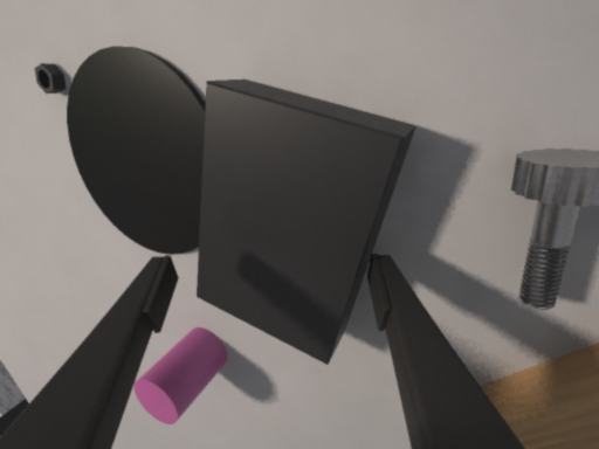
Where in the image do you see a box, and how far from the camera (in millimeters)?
(291, 208), 119 millimeters

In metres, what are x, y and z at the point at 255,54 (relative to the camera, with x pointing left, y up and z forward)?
(0.017, 0.065, 0.130)

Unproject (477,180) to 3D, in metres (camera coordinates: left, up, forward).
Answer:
(-0.059, 0.015, 0.114)

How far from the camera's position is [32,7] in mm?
170

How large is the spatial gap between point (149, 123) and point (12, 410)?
206.9 centimetres

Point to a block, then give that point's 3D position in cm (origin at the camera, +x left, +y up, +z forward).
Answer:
(552, 401), at (-8.3, -5.8, 11.3)

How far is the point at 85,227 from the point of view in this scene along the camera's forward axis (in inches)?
8.77

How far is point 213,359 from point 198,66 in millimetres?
155

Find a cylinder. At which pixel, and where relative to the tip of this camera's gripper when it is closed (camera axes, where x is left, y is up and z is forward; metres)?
(180, 375), offset (0.053, -0.065, 0.055)

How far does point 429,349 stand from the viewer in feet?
0.306

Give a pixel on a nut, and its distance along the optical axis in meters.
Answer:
(54, 75), 0.173 meters

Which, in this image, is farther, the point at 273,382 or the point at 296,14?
the point at 273,382

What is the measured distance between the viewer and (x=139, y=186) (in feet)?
0.589

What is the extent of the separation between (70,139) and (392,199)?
0.579ft

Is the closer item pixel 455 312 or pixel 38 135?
pixel 455 312

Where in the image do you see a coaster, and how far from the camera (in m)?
(139, 145), 0.168 m

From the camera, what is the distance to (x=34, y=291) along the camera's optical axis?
29.3 centimetres

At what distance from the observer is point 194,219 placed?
0.563 ft

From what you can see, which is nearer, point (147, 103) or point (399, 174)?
point (399, 174)

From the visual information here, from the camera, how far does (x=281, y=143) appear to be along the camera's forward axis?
11.2 centimetres

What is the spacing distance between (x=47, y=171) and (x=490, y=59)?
24.6 centimetres

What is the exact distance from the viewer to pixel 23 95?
7.81 inches

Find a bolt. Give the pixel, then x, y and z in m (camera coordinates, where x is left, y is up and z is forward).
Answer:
(552, 221), at (-0.070, 0.001, 0.094)
